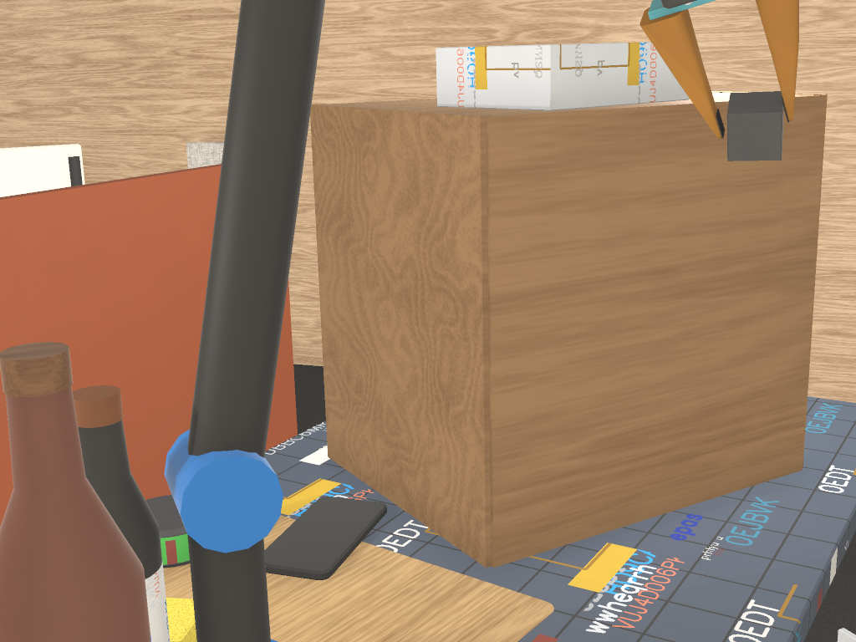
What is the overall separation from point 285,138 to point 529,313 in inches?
12.55

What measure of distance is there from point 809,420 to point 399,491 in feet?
1.70

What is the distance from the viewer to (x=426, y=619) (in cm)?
82.6

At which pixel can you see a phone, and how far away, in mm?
[323,537], 951 mm

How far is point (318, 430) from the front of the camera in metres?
1.25

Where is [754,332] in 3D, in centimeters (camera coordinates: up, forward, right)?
(-1.1, 101.6, 31.1)

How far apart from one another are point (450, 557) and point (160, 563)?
31.8 cm

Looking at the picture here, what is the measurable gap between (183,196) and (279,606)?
79.6cm

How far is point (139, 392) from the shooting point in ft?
4.81

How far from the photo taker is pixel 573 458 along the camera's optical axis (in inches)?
36.55

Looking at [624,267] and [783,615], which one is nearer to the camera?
[783,615]

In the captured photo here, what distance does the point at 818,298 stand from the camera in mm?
3108

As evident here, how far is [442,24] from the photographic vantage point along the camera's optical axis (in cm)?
327.8

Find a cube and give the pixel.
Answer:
(755, 126)

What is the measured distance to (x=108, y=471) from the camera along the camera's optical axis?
64.5 cm

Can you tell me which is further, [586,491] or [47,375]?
[586,491]

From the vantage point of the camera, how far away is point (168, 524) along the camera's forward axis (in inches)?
36.37

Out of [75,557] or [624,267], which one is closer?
[75,557]

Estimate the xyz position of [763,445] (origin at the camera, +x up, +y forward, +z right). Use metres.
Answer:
(-0.123, 1.056, 0.332)
